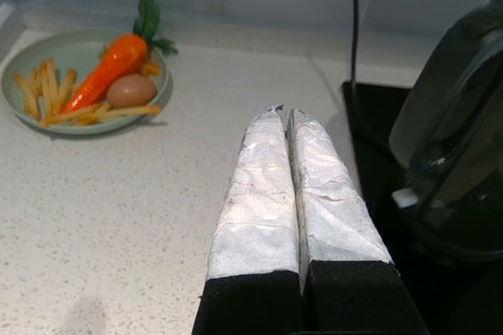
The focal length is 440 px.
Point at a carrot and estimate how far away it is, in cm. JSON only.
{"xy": [124, 56], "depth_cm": 54.3}
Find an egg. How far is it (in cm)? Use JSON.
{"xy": [133, 89], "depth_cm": 50.9}
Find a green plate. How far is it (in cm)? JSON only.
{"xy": [73, 48], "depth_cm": 59.7}
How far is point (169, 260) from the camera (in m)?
0.405
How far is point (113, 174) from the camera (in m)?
0.469
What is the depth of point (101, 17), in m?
0.626
